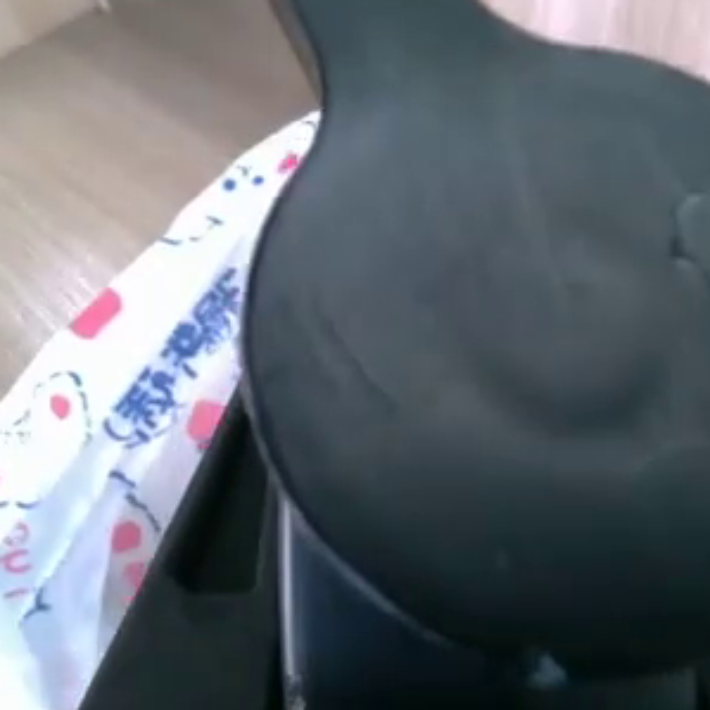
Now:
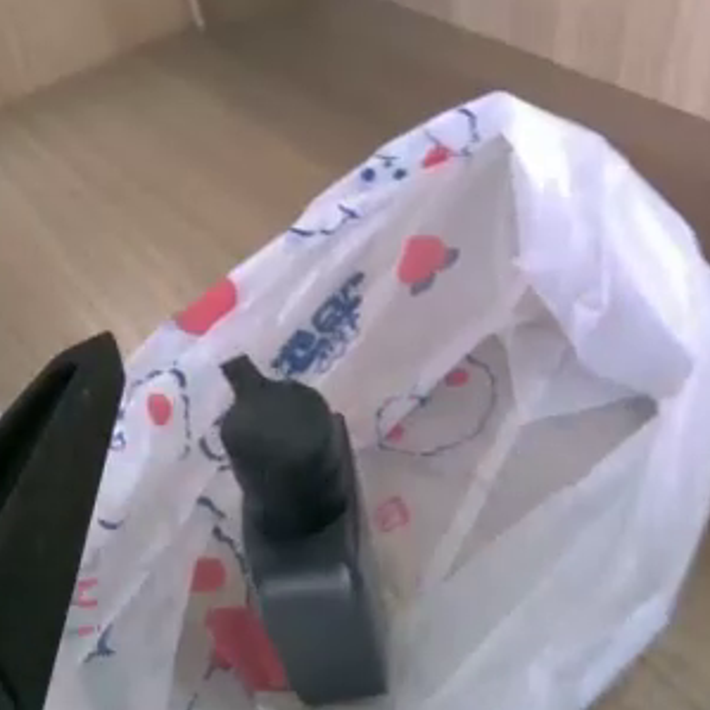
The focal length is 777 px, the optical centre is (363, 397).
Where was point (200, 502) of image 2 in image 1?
[111, 476]
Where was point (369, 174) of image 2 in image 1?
[229, 183]
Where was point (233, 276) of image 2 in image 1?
[115, 284]
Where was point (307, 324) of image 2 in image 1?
[188, 317]
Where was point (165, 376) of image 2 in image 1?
[63, 377]
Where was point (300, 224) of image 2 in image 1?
[170, 233]
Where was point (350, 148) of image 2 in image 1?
[247, 131]
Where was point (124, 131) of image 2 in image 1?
[36, 123]
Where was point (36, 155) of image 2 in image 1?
out of view
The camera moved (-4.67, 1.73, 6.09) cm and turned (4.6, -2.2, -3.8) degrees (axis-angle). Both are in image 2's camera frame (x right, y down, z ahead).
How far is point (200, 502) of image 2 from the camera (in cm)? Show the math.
Same point in image 1: (111, 476)
Lens distortion: small
Without the rotation = (111, 476) rotated by (-4.6, 2.2, 3.8) degrees = (134, 522)
Shift in x = 134 − 200 = -66 px
Pixels from centre = 134 − 363 = -229 px
Depth = (focal length × move right − pixels from centre × move ahead) ÷ shift = (777 × (-4.67) − (-229) × 6.09) ÷ (-66) = (-3628.59 − (-1394.61)) ÷ (-66) = -2233.98 ÷ (-66) = 33.8 cm
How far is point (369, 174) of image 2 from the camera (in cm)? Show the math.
Same point in image 1: (229, 183)
Lens distortion: small
Without the rotation = (229, 183) rotated by (-4.6, 2.2, 3.8) degrees = (274, 243)
Shift in x = 274 − 369 = -95 px
Pixels from centre = 274 − 363 = -89 px
Depth = (focal length × move right − pixels from centre × move ahead) ÷ shift = (777 × (-4.67) − (-89) × 6.09) ÷ (-95) = (-3628.59 − (-542.01)) ÷ (-95) = -3086.58 ÷ (-95) = 32.5 cm
